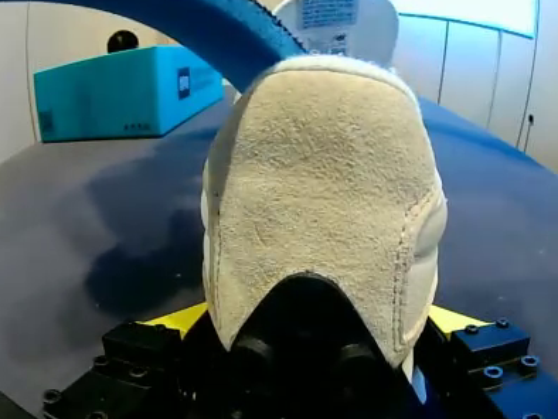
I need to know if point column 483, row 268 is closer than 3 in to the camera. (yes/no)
No.
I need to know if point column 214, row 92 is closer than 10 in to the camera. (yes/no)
No.
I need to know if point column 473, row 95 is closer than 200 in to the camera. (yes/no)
Yes.
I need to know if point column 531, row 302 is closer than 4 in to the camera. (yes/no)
No.
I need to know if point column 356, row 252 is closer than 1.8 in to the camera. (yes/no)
No.
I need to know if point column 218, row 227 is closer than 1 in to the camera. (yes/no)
No.
